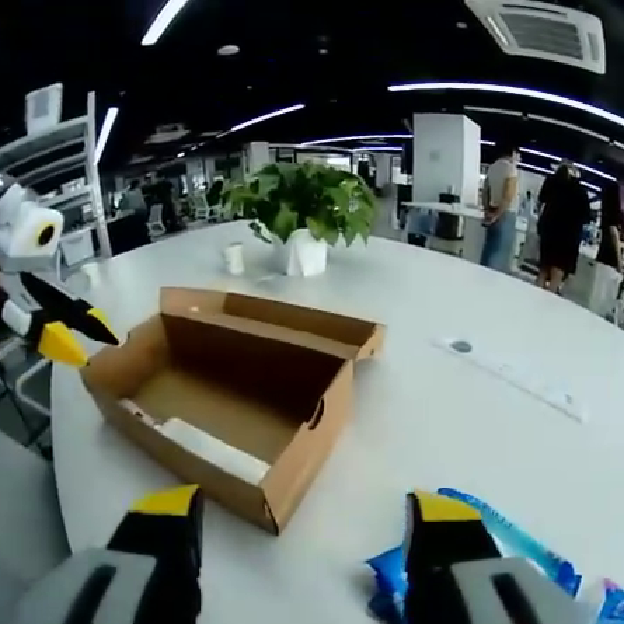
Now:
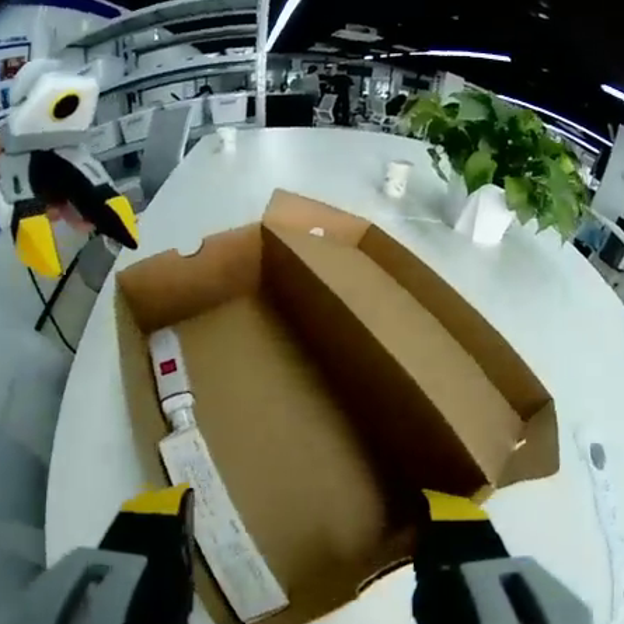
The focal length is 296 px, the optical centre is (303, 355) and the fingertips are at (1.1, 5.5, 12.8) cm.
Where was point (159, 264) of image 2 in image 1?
[106, 354]
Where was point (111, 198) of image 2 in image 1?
[89, 309]
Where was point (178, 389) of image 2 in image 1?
[154, 422]
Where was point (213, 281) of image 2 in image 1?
[144, 357]
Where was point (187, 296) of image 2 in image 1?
[131, 371]
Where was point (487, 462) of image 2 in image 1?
[342, 355]
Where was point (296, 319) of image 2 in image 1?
[205, 363]
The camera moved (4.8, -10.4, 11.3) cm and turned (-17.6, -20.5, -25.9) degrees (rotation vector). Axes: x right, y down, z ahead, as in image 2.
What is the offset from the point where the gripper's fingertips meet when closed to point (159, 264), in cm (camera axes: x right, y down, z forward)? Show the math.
Same point in image 1: (106, 354)
Lens distortion: too large to triangulate
Depth by eye: about 24.0 cm
Right of the camera: about -13.3 cm
Down from the camera: about -8.4 cm
From the fingertips = (right, down, depth) - fingertips = (-13.3, -8.4, 24.0) - (1.1, 5.5, 12.8) = (-14.4, -13.9, 11.2) cm
Would closing now pinch that exact spot? no
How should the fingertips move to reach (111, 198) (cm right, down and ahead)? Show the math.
Same point in image 1: (89, 309)
Lens distortion: too large to triangulate
Depth by eye: about 16.7 cm
Right of the camera: about -14.6 cm
Down from the camera: about -12.0 cm
From the fingertips = (right, down, depth) - fingertips = (-14.6, -12.0, 16.7) - (1.1, 5.5, 12.8) = (-15.7, -17.5, 3.9) cm
Would closing now pinch that exact spot? no
